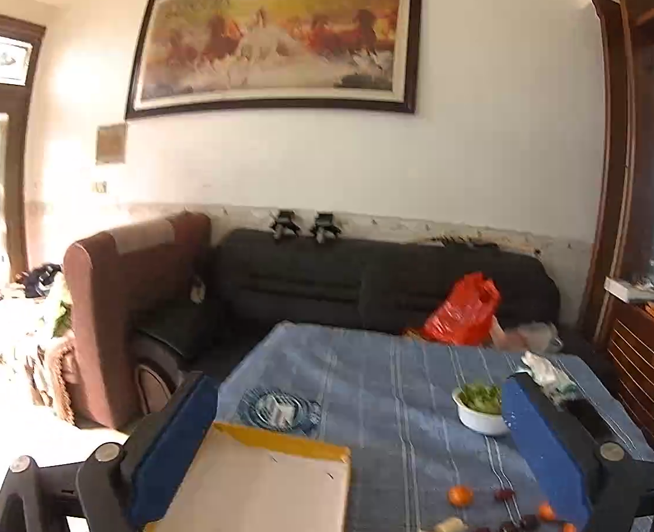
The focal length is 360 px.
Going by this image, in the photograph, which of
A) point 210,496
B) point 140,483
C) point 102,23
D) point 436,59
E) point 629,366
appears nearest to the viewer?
point 140,483

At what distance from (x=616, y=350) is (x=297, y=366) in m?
1.423

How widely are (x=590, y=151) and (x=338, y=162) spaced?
153.1 centimetres

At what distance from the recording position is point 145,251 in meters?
1.480

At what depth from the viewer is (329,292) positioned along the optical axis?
1.783 metres

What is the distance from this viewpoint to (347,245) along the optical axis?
6.114ft

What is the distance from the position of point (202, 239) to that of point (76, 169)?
1415mm

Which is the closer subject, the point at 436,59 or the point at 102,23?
the point at 436,59

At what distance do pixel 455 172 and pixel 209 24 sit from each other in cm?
180.0

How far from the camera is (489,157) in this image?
1777mm

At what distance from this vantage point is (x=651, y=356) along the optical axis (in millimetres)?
901

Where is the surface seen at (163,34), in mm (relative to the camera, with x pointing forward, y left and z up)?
(1902, 1157, 1573)

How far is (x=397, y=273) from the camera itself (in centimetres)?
174.1

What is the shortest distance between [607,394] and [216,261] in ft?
5.933

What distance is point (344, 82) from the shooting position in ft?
5.945

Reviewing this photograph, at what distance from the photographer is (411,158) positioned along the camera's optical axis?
6.090 ft

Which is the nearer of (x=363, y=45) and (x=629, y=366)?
(x=629, y=366)

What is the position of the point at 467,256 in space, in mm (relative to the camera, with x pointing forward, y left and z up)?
(1753, -721, 48)

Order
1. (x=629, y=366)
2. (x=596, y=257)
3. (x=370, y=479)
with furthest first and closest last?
(x=596, y=257) > (x=629, y=366) > (x=370, y=479)

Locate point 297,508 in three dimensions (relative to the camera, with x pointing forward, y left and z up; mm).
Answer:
(411, 48, -331)

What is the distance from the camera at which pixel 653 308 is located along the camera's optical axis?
38.53 inches

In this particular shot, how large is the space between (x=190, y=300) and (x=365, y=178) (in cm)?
113.1

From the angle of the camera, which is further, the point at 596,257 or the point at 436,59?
the point at 436,59
